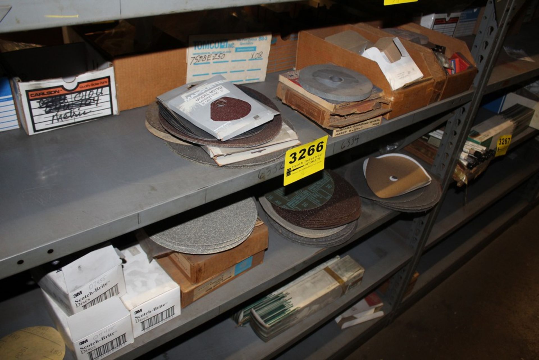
Prompt: How far does the camera sit from the brown sanding disc @ (x=234, y=142)?
(a) 0.7 m
(b) 2.2 m
(c) 1.2 m
Response: (c) 1.2 m

Prompt: Depth to the cardboard box @ (x=363, y=66), please.
(a) 0.3 m
(b) 1.5 m
(c) 0.2 m
(d) 0.7 m
Response: (b) 1.5 m

Prompt: Tell me how far into the scene the surface at (x=249, y=119) sits, measured from the camera.
(a) 0.6 m
(b) 1.3 m
Response: (b) 1.3 m

